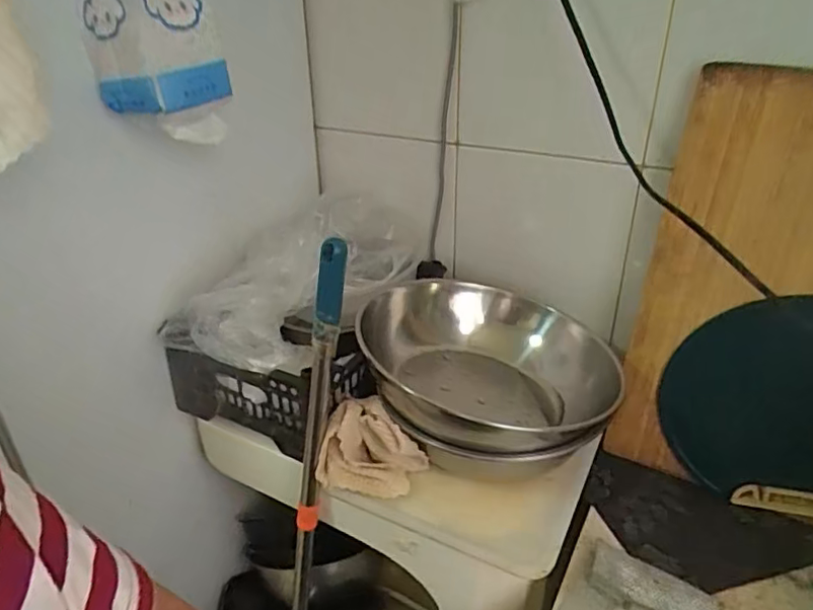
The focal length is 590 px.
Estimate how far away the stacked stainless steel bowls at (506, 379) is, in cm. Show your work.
Endpoints: (372, 374), (624, 374)
True size: about 30.9 cm
Size in pixels = 624 - 372 = 252 px
Distance from the camera = focal length * true size / size in pixels = 590 * 30.9 / 252 = 72.3 cm
